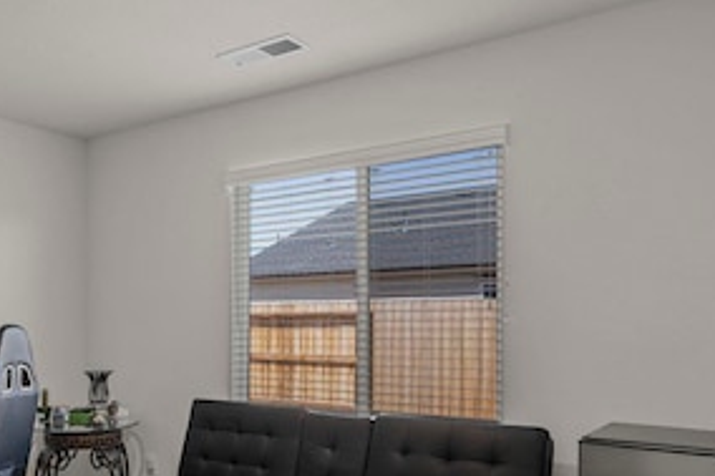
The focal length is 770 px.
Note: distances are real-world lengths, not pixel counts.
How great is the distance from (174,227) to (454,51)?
6.49ft

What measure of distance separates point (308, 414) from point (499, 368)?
3.11 ft

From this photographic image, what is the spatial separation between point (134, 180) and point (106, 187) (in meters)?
0.28

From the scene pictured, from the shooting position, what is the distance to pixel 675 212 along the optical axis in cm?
342

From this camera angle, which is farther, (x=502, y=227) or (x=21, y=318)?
(x=21, y=318)

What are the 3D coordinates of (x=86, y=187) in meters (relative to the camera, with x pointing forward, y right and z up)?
(5.28, -1.92, 0.36)

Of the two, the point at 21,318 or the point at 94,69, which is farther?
the point at 21,318

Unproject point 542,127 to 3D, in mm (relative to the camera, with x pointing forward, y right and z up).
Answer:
(3735, 783, 471)

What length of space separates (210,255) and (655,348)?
2.48m

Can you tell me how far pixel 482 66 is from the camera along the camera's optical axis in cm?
390

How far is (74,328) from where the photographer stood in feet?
16.6

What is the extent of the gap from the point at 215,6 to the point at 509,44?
1.38 m

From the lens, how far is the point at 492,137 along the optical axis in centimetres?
383

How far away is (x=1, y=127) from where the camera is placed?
15.4 ft

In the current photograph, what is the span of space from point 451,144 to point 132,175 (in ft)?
7.34

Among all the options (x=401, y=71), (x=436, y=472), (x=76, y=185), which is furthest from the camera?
(x=76, y=185)

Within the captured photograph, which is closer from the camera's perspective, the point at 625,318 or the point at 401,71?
the point at 625,318

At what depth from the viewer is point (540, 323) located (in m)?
3.65

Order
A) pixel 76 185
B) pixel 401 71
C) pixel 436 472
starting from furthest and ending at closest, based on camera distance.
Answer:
1. pixel 76 185
2. pixel 401 71
3. pixel 436 472

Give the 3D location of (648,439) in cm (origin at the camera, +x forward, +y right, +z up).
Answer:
(286, 99, -72)

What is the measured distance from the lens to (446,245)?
3.94 metres

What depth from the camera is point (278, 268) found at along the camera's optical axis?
4.45m

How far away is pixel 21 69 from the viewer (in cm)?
386
